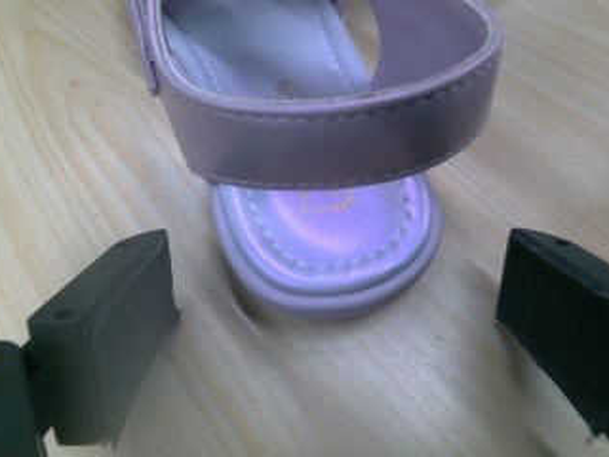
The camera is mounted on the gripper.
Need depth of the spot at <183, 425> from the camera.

0.089 m.

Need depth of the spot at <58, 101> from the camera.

0.136 m.

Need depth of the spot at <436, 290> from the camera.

0.104 m.

